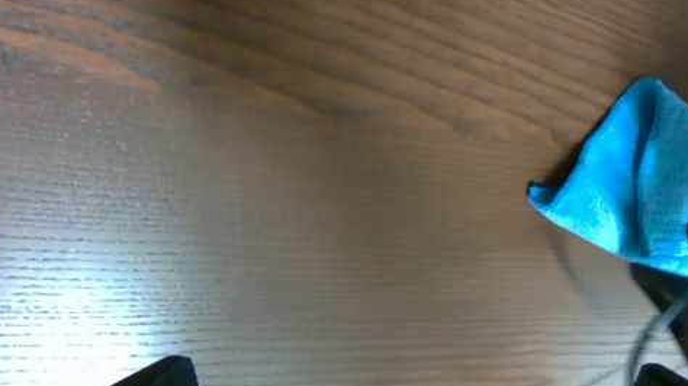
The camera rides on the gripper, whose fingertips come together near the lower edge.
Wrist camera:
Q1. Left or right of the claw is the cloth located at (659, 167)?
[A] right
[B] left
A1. [A] right

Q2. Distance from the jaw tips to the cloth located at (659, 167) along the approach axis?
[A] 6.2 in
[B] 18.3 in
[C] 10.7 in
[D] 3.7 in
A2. [C] 10.7 in

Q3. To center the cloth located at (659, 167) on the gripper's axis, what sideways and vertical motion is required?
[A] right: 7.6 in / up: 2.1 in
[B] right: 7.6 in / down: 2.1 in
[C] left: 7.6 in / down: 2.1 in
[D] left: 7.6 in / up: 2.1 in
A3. [B] right: 7.6 in / down: 2.1 in

